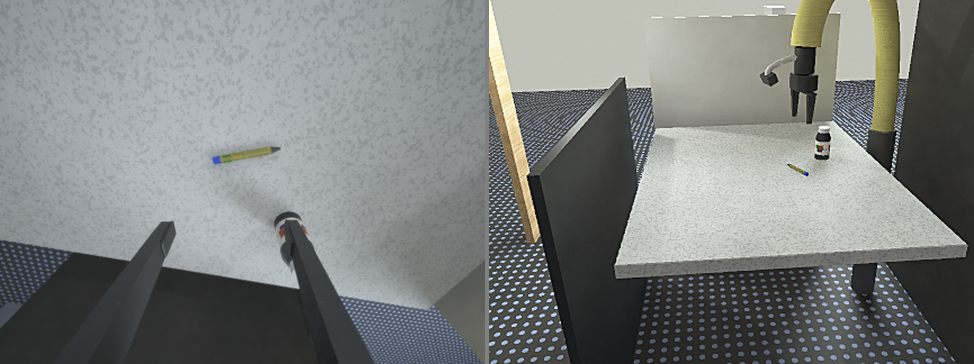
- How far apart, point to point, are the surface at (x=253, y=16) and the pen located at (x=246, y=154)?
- 138 mm
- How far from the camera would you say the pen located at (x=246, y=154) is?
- 246 mm
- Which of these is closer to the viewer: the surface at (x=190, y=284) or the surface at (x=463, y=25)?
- the surface at (x=463, y=25)
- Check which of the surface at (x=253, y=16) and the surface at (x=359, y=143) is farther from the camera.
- the surface at (x=359, y=143)
